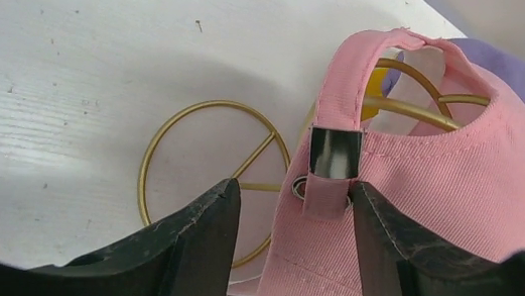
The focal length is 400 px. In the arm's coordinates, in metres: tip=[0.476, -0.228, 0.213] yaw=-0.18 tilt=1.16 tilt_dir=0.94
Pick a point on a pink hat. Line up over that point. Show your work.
Pink hat: pixel (480, 184)
Spot straight below the gripper: (295, 189)
Gap right in the picture ≈ 0.050 m
Gap up in the picture ≈ 0.002 m
Picture right, in the arm's axes = (cos(yaw), sin(yaw)) = (cos(-0.18), sin(-0.18)) = (0.984, -0.179)
Picture up, in the arm's axes = (-sin(yaw), cos(yaw)) = (0.179, 0.984)
Move = gap right × picture right + gap up × picture up = 0.050 × (0.984, -0.179) + 0.002 × (0.179, 0.984) = (0.050, -0.007) m
Target = tip + move = (0.476, -0.228) + (0.050, -0.007) = (0.526, -0.235) m
Distance to move = √(0.050² + (-0.007)²) = 0.050 m
Lined up already (within 0.02 m)? 0.050 ≥ 0.02, so no
